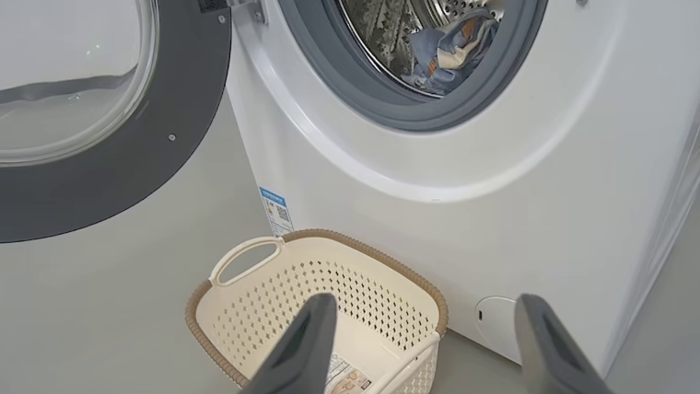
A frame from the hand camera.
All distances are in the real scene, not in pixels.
1. What distance separates point (59, 184) from point (493, 239)?
0.437 meters
2. What's the range from the camera to point (535, 105)?
0.366 meters
3. What's the depth to point (59, 184)?
0.493 meters
4. dist point (622, 54) to point (585, 51)?
0.035 meters
5. how far away is point (535, 105) from point (414, 232)
0.212 meters
6. Nearer to camera: point (493, 239), or point (140, 304)?
point (493, 239)
7. Determine whether point (414, 232) is positioned at a distance of less than 0.26 meters from the camera.
no
8. Camera distance of point (622, 54)?
0.286 meters
